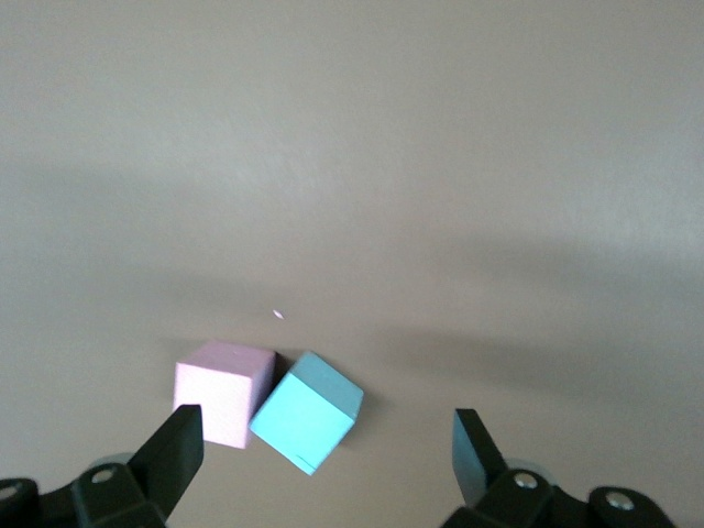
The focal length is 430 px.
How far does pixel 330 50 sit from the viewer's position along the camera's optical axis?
13.20 inches

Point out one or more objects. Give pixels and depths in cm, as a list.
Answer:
- blue block [307,410]: 32.2 cm

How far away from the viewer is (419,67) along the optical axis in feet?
1.08

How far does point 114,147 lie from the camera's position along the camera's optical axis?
368mm

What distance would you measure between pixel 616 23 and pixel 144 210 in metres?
0.40

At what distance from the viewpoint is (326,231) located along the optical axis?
1.174 feet

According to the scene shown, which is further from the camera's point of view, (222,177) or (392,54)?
(222,177)

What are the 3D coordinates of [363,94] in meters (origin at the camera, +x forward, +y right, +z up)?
(0.337, 0.006, 0.139)

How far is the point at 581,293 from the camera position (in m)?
0.34

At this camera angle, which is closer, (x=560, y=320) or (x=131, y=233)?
(x=560, y=320)

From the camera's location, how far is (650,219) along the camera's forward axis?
1.073ft

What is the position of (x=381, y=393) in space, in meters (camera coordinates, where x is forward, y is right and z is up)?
(0.374, 0.023, -0.109)

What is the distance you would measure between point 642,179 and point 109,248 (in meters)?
0.45

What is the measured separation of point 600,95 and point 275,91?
251mm

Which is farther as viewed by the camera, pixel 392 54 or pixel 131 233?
pixel 131 233

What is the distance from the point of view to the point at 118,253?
1.255 feet

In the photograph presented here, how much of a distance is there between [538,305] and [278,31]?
0.30 meters

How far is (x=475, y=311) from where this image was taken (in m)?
0.35
